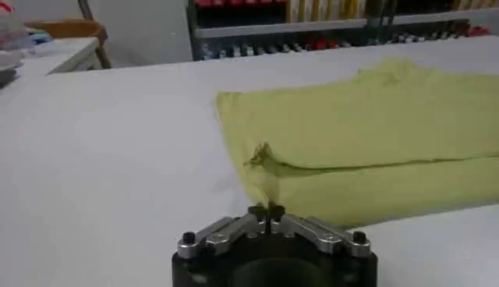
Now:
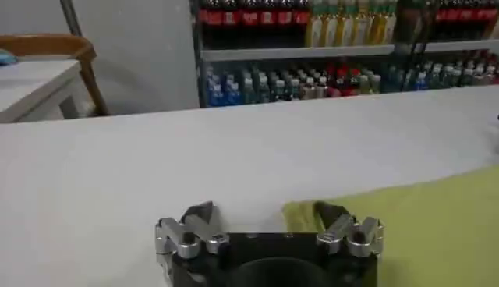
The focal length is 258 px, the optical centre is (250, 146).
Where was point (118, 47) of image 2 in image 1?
[126, 29]
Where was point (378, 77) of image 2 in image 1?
hidden
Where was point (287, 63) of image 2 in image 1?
[273, 39]
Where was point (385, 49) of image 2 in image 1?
[359, 23]
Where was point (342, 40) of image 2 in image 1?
[319, 16]
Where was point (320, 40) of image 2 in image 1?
[298, 16]
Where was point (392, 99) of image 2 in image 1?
[318, 53]
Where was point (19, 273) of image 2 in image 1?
[90, 121]
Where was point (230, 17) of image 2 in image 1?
out of view
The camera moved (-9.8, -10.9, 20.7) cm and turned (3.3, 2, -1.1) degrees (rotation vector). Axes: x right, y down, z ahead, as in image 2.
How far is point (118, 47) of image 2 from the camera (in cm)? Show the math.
Match in image 1: (126, 29)
Lens distortion: small
Without the rotation = (126, 29) rotated by (-3.3, -2, 1.1) degrees = (120, 42)
Parallax in y = 42 - 47 = -5 px, too small to triangulate
Estimated depth ≈ 148.4 cm
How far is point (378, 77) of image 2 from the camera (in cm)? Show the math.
Match in image 1: hidden, so can't triangulate
Estimated depth ≈ 127.6 cm
